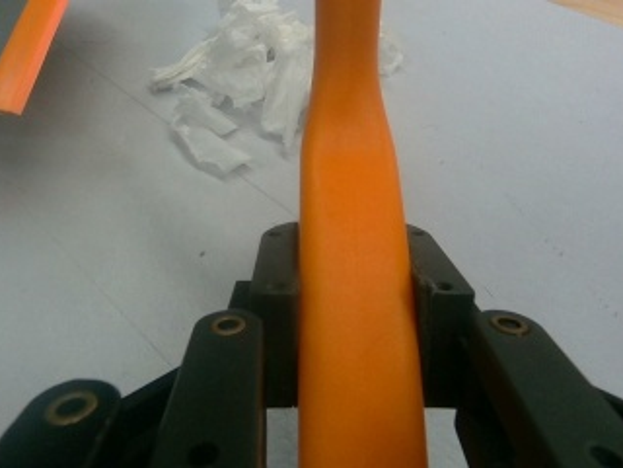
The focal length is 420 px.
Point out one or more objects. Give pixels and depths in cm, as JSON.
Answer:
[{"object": "orange brush handle", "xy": [355, 256], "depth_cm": 8.6}, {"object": "dustpan lip", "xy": [18, 51], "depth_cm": 18.5}, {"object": "scraps", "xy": [252, 67], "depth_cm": 24.5}]

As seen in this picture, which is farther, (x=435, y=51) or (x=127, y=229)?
(x=435, y=51)

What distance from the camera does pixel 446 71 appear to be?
0.29m

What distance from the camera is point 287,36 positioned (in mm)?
267

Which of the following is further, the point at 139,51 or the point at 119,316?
the point at 139,51

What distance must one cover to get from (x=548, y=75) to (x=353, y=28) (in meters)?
0.25

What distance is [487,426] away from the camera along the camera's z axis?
67mm

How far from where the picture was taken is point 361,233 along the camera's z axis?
8.9cm

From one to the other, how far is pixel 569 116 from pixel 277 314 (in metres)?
0.27

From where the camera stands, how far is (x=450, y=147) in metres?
0.25

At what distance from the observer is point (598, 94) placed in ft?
0.92

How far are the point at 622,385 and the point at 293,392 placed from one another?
16.6cm

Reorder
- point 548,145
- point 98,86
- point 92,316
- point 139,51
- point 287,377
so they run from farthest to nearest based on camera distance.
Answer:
1. point 139,51
2. point 98,86
3. point 548,145
4. point 92,316
5. point 287,377

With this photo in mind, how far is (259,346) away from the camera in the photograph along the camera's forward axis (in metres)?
0.07

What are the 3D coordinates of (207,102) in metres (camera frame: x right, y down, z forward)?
(-0.061, -0.077, 0.247)

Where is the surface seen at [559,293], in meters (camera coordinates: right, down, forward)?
(0.116, 0.028, 0.199)

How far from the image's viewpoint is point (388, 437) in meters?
0.07

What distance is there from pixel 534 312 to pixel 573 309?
19mm
